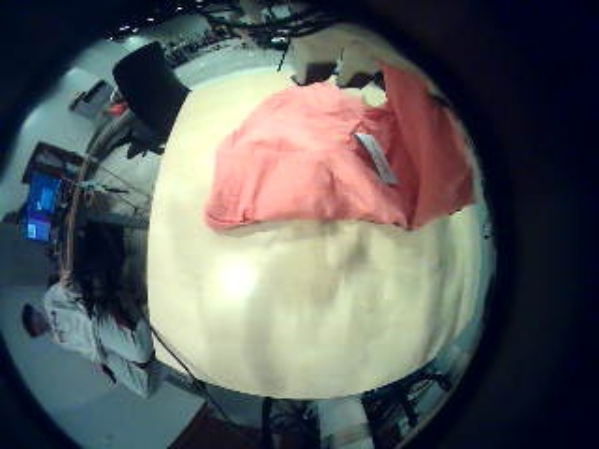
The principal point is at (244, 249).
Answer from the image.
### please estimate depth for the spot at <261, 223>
Depth: 0.192 metres.

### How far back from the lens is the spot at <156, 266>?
Close to 0.242 metres.

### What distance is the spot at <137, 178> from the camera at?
That's 1.292 metres.

